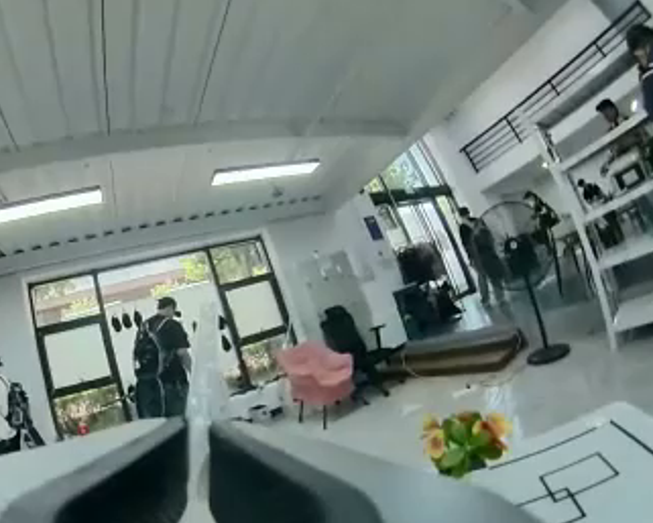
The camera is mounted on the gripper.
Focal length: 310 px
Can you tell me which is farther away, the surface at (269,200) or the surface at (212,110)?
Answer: The surface at (269,200)
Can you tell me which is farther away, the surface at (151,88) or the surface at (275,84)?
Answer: The surface at (275,84)
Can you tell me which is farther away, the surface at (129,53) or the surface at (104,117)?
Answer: The surface at (104,117)
